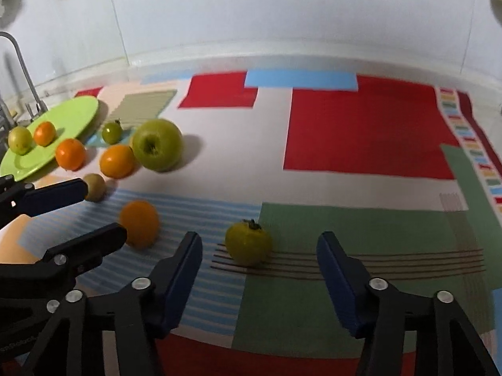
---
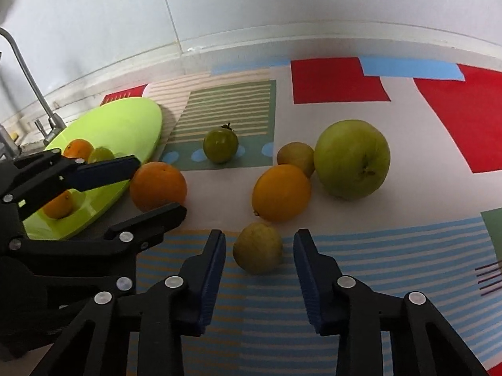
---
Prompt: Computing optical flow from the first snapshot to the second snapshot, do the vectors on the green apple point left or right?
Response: right

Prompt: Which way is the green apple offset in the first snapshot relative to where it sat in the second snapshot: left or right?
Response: left

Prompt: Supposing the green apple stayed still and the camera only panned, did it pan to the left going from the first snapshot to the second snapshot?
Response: yes

